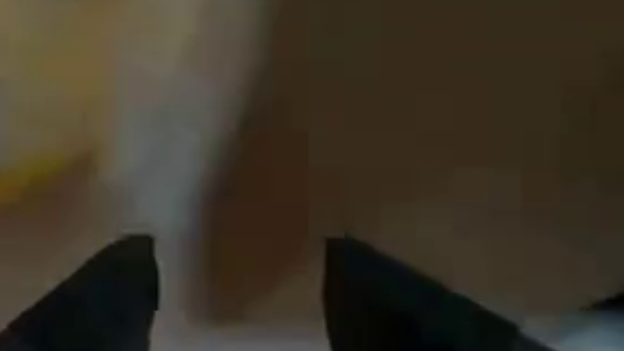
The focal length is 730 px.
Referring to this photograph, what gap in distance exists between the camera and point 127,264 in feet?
0.295

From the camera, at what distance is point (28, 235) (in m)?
0.255

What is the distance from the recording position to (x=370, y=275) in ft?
0.306

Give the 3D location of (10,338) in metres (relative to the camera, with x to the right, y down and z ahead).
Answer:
(-0.029, 0.016, 0.067)

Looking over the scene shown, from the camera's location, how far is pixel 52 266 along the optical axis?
0.838 ft

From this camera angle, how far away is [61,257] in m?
0.260

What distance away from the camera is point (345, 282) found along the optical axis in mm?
97

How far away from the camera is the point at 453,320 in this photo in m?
0.082

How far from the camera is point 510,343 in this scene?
0.254 ft

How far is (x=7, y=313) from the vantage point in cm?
23.2
